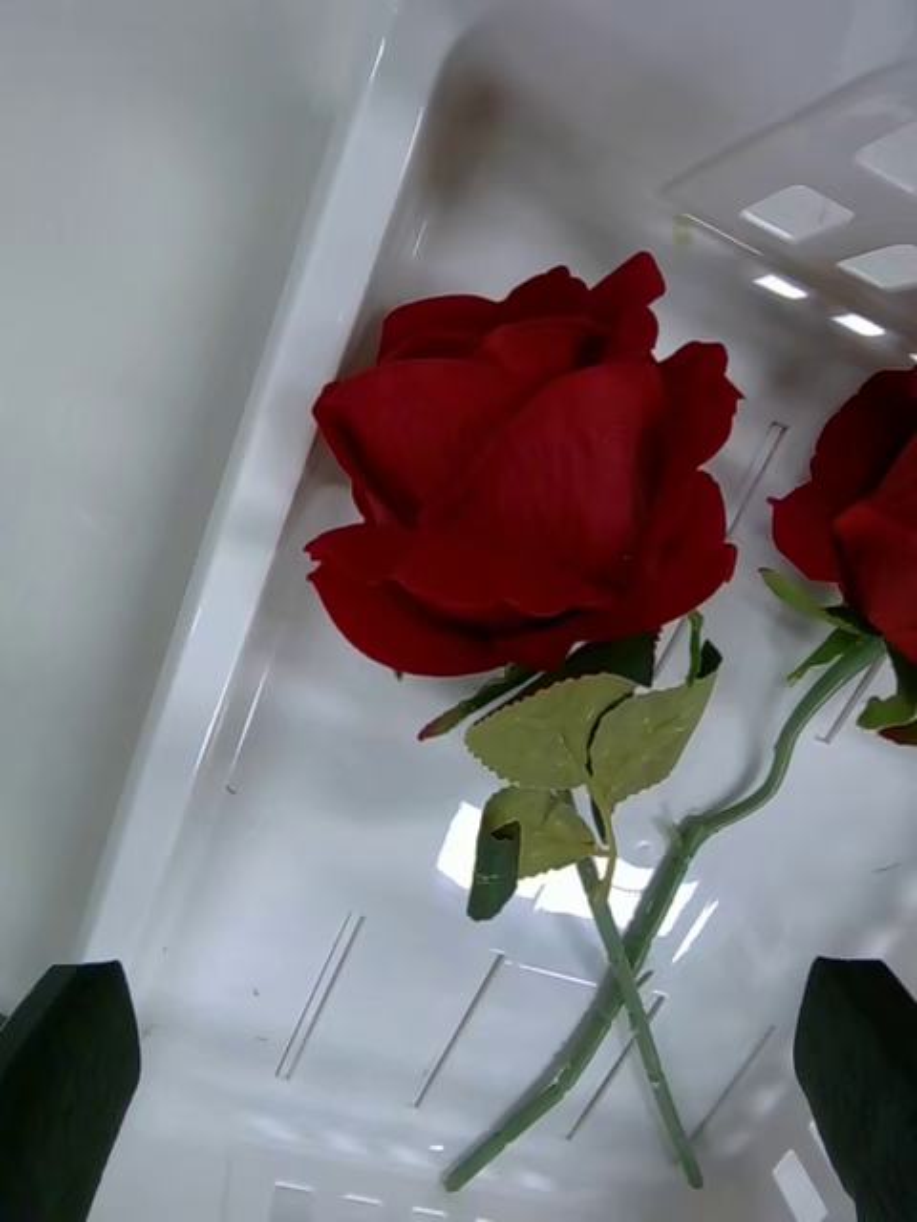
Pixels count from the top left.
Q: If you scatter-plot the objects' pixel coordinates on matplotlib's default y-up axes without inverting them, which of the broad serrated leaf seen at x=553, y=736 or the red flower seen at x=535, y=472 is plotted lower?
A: the red flower
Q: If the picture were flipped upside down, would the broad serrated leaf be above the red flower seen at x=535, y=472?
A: yes
